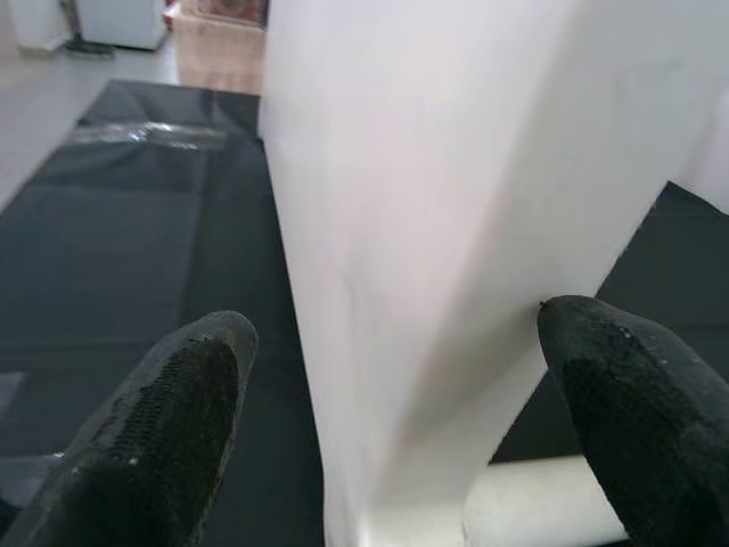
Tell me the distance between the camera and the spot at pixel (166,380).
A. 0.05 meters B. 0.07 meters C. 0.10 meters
B. 0.07 meters

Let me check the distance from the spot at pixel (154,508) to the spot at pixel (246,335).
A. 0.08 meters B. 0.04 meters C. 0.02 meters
B. 0.04 meters

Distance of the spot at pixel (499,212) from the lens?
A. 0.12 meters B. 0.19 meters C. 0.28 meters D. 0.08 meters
D. 0.08 meters

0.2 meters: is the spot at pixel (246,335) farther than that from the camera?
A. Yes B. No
B. No

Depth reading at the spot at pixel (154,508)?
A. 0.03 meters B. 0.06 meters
B. 0.06 meters

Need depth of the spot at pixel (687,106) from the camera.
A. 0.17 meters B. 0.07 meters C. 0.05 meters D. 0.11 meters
B. 0.07 meters

